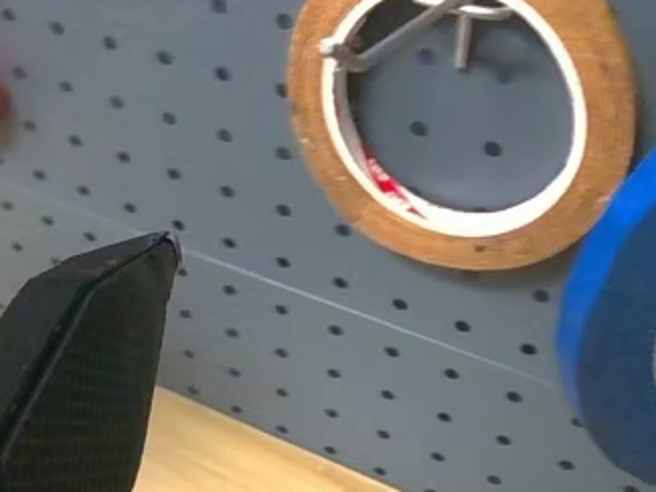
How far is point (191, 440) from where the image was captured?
1.183ft

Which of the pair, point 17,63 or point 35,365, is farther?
point 17,63

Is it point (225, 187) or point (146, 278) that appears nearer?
point (146, 278)

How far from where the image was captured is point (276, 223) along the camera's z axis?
0.963 ft

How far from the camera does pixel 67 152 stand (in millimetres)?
324

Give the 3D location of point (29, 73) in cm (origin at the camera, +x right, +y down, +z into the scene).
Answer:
(-11.3, -6.6, 30.6)

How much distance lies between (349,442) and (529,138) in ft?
0.597

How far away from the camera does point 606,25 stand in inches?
7.31

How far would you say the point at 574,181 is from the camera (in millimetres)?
209

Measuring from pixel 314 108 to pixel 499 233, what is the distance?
0.067 meters

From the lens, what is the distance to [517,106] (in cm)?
21.5

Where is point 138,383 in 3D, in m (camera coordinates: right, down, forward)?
(-0.021, 0.015, 0.093)

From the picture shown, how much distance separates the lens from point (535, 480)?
31.4cm

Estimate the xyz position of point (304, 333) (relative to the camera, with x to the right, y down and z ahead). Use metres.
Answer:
(-0.009, 0.034, 0.323)

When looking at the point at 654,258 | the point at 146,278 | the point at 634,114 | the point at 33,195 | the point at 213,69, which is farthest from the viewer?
the point at 33,195

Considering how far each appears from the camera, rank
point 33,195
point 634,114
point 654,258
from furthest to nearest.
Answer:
point 33,195 → point 634,114 → point 654,258

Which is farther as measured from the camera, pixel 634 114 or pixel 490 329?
pixel 490 329

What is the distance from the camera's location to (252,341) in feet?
1.117

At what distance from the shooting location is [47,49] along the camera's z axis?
0.293m

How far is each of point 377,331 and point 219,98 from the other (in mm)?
105

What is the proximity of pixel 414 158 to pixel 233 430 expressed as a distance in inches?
6.96

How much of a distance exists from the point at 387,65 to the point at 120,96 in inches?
4.39
